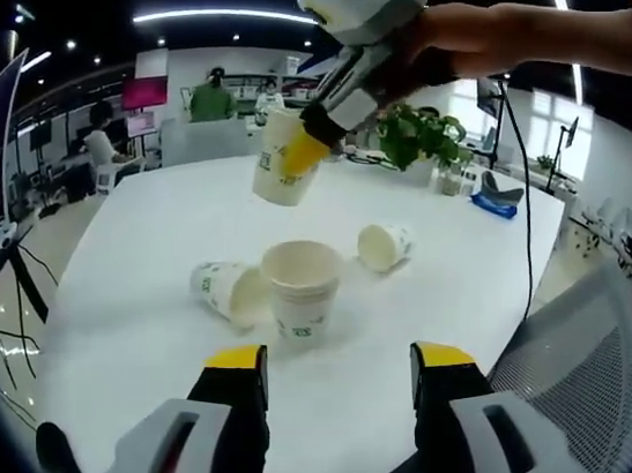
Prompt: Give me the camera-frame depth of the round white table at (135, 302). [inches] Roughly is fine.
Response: approximately 11 inches

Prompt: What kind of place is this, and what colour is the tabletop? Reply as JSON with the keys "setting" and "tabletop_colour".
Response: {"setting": "office", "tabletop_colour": "white"}

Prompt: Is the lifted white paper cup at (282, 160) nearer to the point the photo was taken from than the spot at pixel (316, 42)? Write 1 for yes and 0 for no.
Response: 1

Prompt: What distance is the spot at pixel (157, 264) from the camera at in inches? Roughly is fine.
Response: approximately 14 inches

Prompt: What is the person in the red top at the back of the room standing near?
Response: No one at the back is plainly in a red top; the person standing there with their back turned wears green.

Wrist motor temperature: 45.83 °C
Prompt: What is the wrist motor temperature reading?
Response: 45.83 °C

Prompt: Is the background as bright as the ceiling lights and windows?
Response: No, the ceiling lights and windows are very bright, while the ceiling around the lights is dark.

